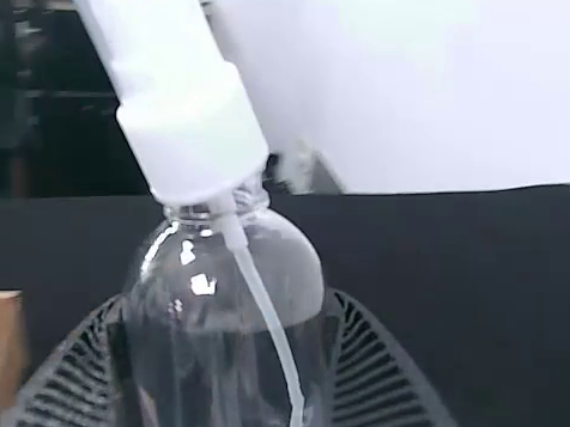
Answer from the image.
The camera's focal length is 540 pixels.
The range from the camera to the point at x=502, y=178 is seventy-three centimetres.
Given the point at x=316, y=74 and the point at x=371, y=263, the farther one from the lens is the point at x=316, y=74.
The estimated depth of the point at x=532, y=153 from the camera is sixty-seven centimetres.
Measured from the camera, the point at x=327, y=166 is one hundred thirty-seven centimetres away.
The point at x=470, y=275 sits forty-two centimetres from the camera.
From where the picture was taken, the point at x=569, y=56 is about sixty centimetres away.
